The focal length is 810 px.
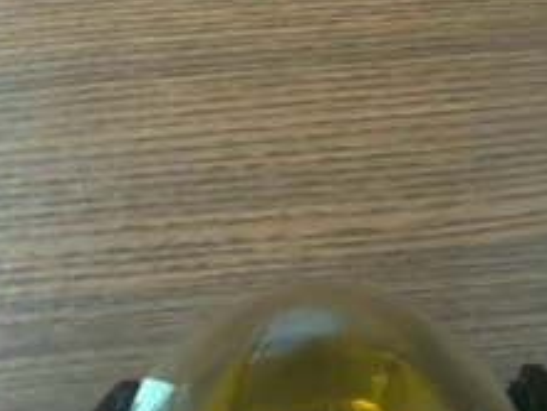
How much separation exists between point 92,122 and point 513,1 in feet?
0.40

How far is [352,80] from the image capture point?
8.53 inches

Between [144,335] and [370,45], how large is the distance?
0.318ft

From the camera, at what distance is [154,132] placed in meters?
0.21

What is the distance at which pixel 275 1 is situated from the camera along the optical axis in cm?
21.9

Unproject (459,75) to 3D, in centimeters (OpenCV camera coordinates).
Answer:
(5.1, -3.6, 21.6)

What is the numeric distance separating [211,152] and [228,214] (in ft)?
0.06

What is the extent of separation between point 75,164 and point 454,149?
0.330 feet

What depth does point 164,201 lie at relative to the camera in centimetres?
21.4

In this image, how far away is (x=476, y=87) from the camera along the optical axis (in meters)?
0.22

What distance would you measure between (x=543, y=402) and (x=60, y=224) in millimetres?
155

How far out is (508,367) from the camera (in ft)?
0.69

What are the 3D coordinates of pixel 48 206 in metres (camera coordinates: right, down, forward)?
(-0.058, 0.000, 0.214)

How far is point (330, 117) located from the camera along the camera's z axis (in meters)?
0.22

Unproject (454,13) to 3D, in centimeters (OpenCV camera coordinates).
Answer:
(5.1, -5.4, 21.8)

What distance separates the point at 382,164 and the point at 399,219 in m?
0.01

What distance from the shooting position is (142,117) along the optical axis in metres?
0.22

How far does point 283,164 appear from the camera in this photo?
215 millimetres
